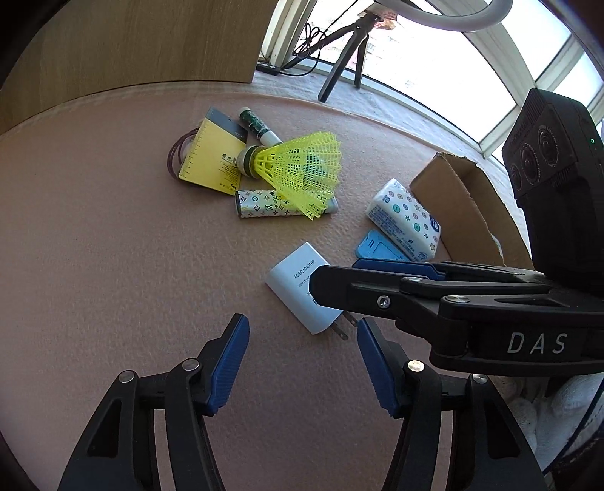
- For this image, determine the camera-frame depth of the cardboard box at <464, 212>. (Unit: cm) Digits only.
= 20.5
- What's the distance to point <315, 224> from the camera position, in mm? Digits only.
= 185
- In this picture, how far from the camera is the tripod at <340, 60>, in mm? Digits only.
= 267
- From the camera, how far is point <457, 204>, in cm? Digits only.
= 21.1
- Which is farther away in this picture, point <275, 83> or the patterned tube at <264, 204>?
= point <275, 83>
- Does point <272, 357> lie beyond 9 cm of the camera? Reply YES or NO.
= YES.
